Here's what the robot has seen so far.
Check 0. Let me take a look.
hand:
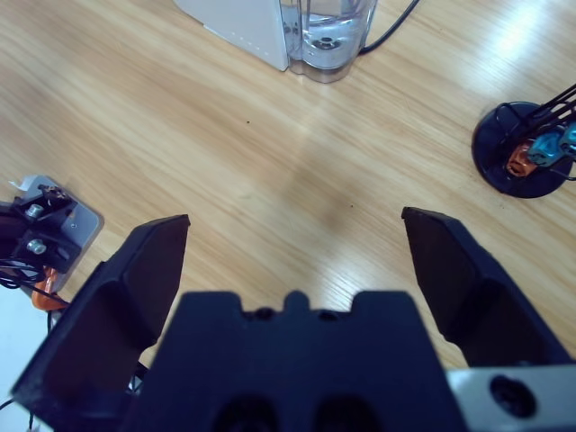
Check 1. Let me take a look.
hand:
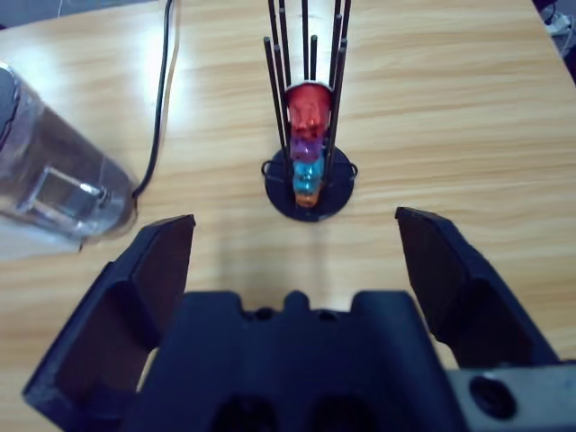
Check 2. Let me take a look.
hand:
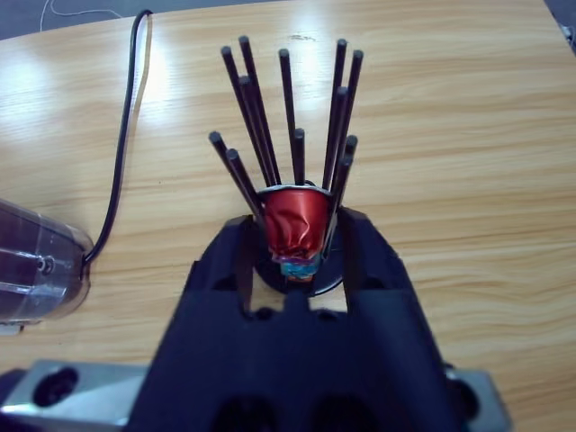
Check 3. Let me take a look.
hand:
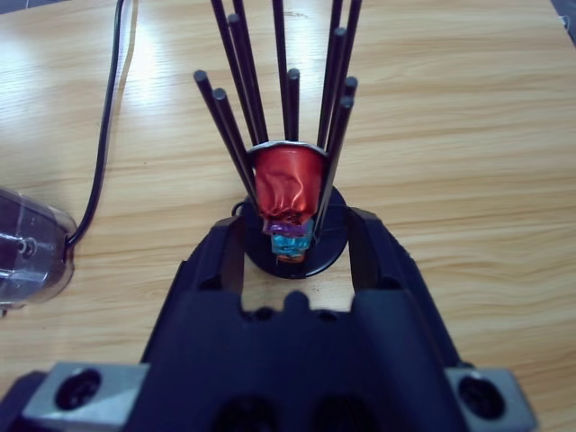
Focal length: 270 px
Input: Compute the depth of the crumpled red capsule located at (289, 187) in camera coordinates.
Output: 9.2 centimetres
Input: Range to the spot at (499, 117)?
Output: 30.2 centimetres
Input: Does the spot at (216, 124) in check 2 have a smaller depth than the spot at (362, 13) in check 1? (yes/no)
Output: yes
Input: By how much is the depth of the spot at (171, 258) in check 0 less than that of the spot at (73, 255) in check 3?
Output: 16.0 centimetres
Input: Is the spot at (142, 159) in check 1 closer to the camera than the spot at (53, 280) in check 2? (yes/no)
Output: no
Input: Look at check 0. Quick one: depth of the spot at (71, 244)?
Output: 31.3 centimetres
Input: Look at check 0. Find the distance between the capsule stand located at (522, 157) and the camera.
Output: 26.1 centimetres
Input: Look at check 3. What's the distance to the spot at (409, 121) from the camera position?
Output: 30.1 centimetres
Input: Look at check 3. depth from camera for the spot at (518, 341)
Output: 24.1 centimetres
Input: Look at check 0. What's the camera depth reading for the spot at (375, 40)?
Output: 32.2 centimetres
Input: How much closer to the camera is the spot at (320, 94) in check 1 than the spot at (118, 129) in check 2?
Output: 15.0 centimetres
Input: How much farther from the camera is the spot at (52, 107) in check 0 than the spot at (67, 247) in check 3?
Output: 8.9 centimetres
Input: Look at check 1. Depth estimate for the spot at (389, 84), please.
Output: 37.4 centimetres
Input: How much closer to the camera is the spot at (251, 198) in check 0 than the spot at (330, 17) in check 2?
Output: 5.1 centimetres
